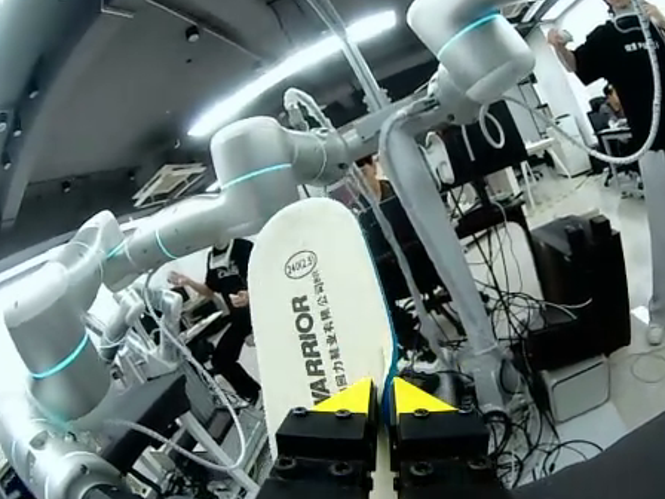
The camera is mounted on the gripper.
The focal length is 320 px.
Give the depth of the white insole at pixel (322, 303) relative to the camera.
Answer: 14.3 centimetres
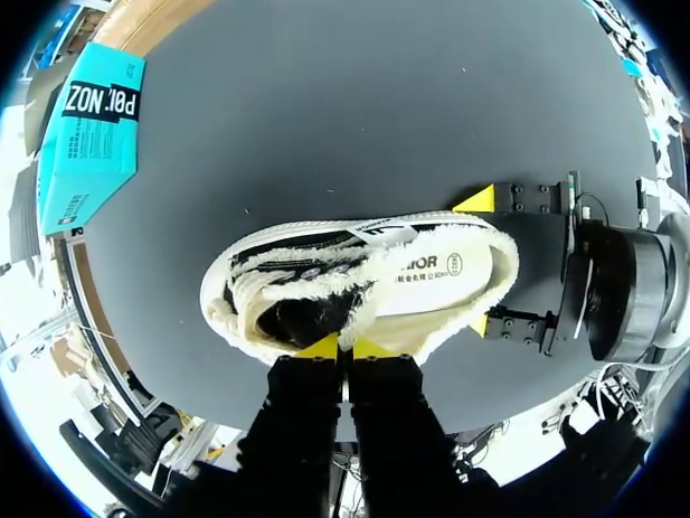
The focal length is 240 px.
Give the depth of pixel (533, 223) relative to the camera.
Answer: 16.2 centimetres
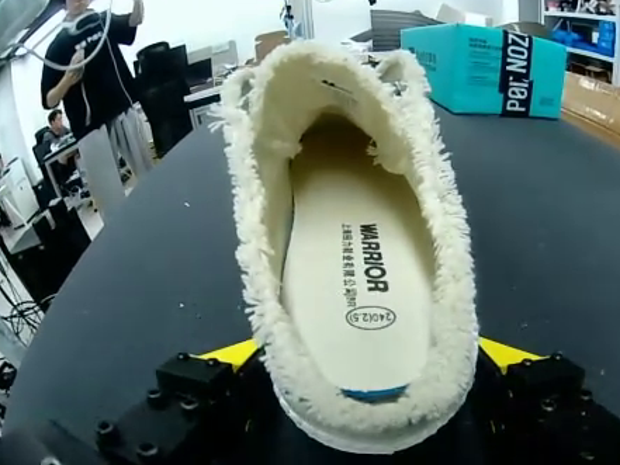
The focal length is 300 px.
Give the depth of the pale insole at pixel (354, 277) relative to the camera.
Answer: 10.4 centimetres
